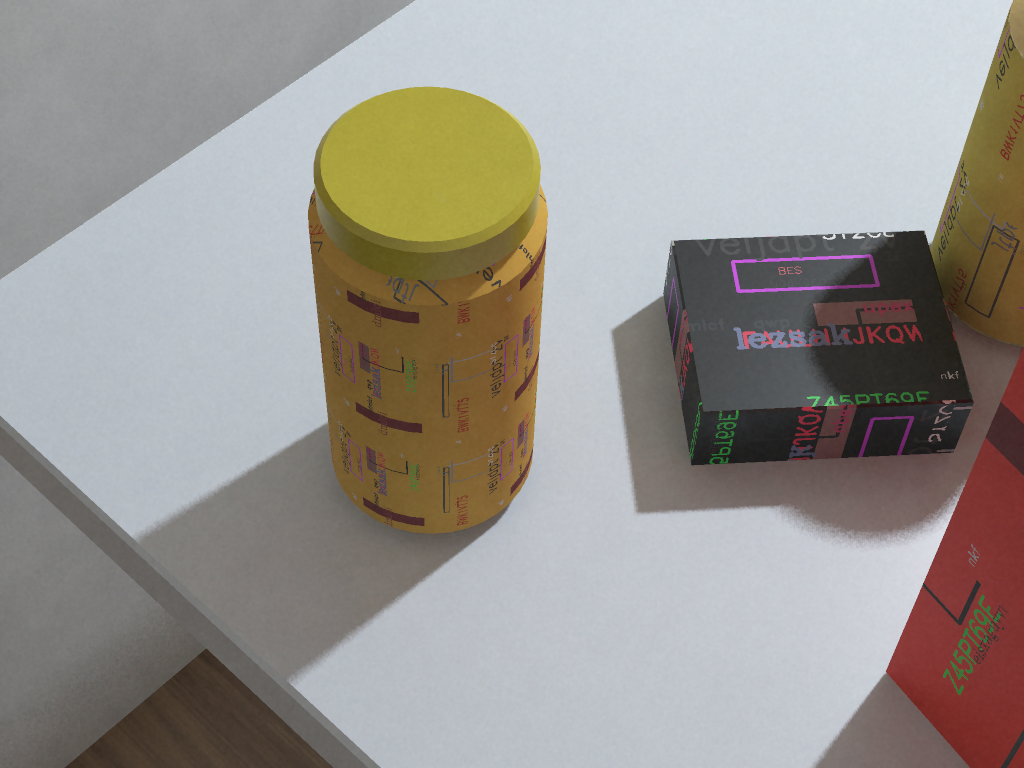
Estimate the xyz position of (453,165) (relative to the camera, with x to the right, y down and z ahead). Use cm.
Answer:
(-1.5, -5.8, 46.2)

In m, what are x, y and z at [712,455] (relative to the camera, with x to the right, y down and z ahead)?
(0.065, 0.023, 0.571)

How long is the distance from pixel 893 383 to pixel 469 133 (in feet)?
0.574

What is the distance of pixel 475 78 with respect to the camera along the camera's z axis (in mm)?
681

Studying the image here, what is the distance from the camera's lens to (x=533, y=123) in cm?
66.8

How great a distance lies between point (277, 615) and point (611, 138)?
23.4cm

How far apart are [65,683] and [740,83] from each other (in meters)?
0.687

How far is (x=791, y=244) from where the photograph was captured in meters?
0.595

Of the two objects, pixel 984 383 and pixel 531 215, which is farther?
pixel 984 383

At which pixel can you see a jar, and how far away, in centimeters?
(429, 304), 45.9 centimeters

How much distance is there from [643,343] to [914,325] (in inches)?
3.63

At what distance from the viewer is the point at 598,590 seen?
54.7 cm

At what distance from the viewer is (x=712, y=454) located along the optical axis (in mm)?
570

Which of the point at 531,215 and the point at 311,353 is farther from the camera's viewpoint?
the point at 311,353

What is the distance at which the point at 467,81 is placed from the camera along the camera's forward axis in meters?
0.680

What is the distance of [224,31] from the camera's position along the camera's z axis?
894 mm

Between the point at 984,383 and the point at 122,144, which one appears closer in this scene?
the point at 984,383

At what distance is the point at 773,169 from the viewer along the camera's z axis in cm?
65.6
